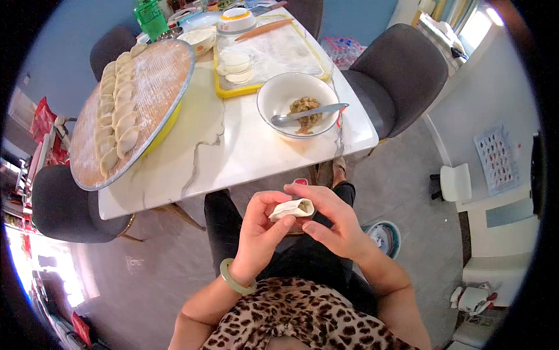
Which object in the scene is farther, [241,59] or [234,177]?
[241,59]

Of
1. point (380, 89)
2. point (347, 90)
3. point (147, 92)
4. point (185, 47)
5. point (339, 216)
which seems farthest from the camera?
point (380, 89)

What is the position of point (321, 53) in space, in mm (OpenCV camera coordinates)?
(153, -369, 446)

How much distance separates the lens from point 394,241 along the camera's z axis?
76.5 centimetres

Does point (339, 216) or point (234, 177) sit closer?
point (339, 216)

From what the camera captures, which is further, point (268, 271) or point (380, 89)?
point (380, 89)

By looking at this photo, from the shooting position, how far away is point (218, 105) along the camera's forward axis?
39.3 cm

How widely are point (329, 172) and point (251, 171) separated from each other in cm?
88.4

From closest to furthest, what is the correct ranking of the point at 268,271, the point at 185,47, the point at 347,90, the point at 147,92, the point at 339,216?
the point at 339,216
the point at 147,92
the point at 185,47
the point at 347,90
the point at 268,271

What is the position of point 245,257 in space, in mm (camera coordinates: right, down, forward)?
(-37, 117, 230)

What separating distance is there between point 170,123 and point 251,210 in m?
0.31

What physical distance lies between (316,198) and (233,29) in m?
0.58

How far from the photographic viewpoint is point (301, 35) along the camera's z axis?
1.530ft

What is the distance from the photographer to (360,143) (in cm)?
37.1

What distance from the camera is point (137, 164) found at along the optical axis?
35.1cm

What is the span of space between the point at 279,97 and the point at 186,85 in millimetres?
188

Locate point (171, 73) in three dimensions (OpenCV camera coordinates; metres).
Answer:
(-0.189, -0.189, 0.260)

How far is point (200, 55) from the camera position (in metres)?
0.44

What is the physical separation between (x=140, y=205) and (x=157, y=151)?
0.14 m

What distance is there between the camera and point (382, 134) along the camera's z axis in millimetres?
738

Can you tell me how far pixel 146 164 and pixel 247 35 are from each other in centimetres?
49.1

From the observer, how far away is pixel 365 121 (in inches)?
15.24

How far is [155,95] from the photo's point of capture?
246 millimetres
